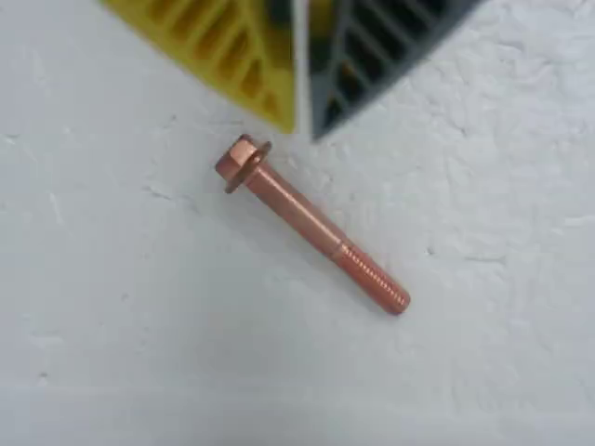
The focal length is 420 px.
Input: Depth reading at the point at (x=475, y=325)? A rough figure will do.
Output: About 20 centimeters.
Input: Where along the depth axis is the point at (x=485, y=306), counting from the camera? A rough figure will do.
Output: About 20 centimeters.
Input: Q: distance between the point at (x=593, y=156) and the point at (x=485, y=369)? A rough figure will do.
Output: About 11 centimeters.
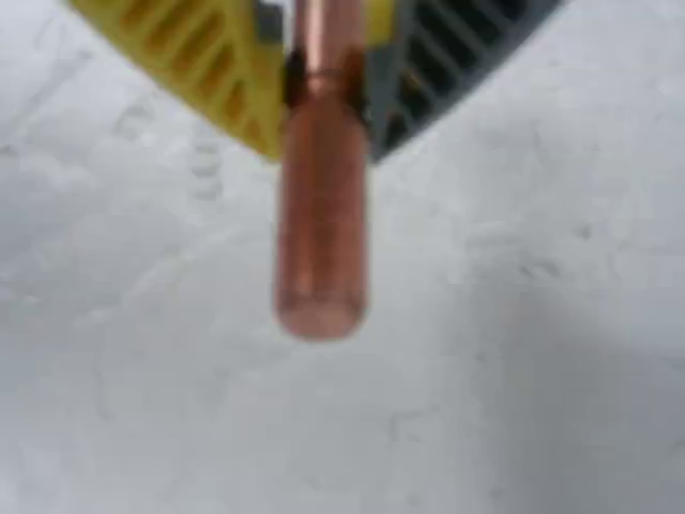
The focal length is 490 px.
Input: Depth reading at the point at (x=165, y=105)? A rough figure will do.
Output: About 14 centimeters.
Input: Where along the depth axis is the point at (x=85, y=323), counting from the camera? A rough figure will do.
Output: About 17 centimeters.
Input: Q: distance between the point at (x=170, y=107) and the point at (x=85, y=323)? A rough figure will do.
Output: About 8 centimeters.
